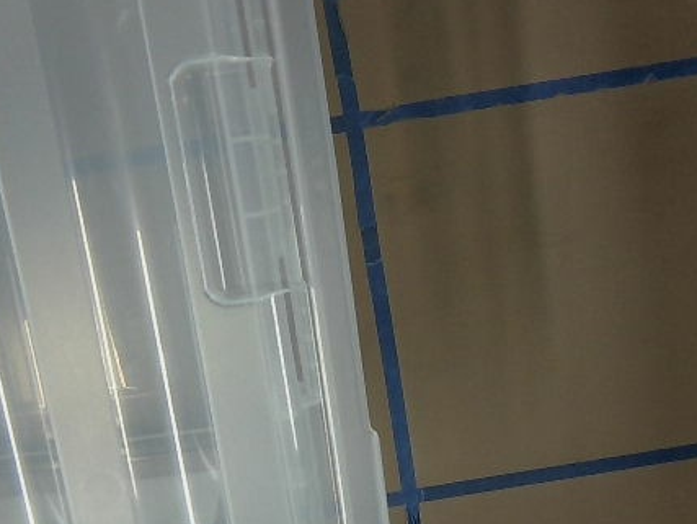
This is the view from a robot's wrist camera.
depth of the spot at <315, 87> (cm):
27
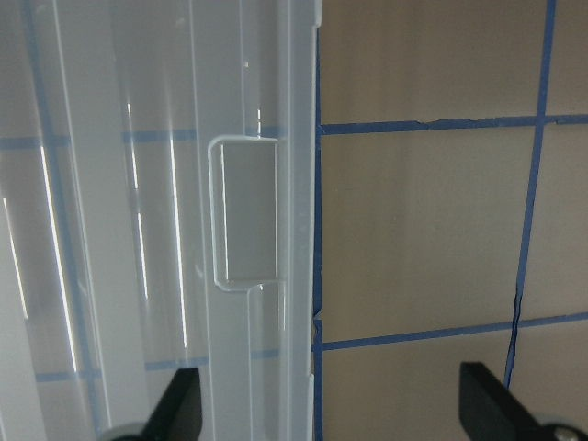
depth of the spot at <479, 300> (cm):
49
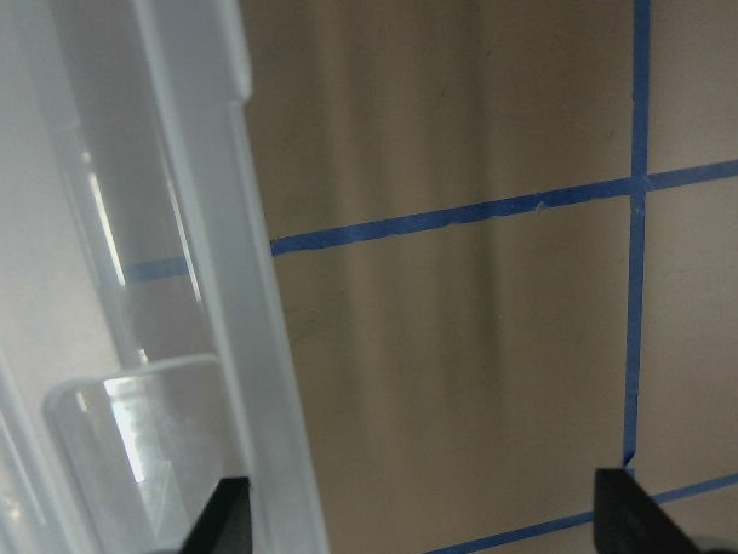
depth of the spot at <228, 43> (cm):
27
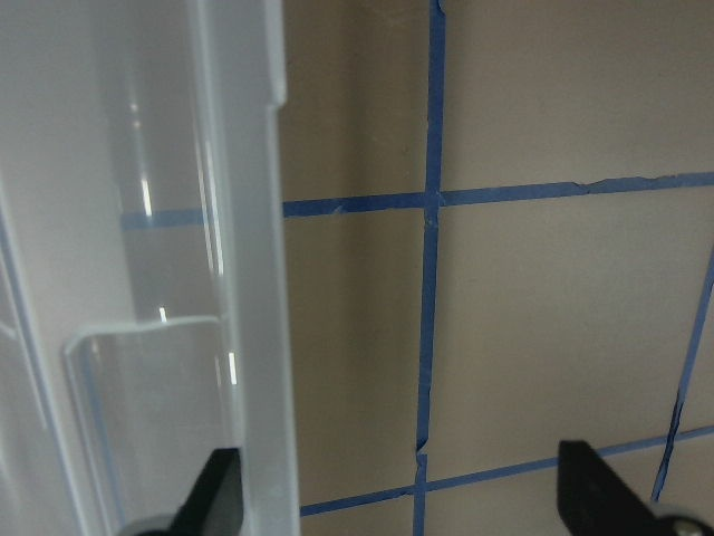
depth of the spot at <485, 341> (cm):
39
